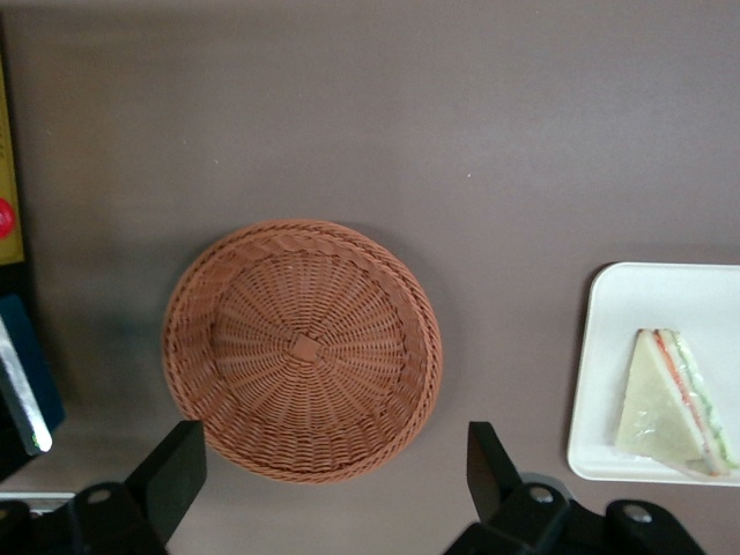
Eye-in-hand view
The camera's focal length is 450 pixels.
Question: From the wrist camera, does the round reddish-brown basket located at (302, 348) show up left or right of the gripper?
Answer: Left.

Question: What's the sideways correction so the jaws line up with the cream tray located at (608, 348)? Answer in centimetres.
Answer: Right 28.0 centimetres.

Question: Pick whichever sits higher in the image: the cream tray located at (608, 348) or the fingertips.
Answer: The cream tray located at (608, 348).

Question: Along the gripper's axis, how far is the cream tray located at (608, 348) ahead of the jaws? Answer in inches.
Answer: About 13.0 inches.

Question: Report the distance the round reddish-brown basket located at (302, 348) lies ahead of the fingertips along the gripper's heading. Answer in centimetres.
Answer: About 32.9 centimetres.

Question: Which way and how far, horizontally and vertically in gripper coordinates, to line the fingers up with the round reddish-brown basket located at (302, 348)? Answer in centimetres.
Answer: Left 6.5 centimetres, down 7.6 centimetres.

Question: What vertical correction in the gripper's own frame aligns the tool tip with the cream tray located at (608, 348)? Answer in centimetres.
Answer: Down 7.7 centimetres.

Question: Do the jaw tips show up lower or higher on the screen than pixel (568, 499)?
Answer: Higher.

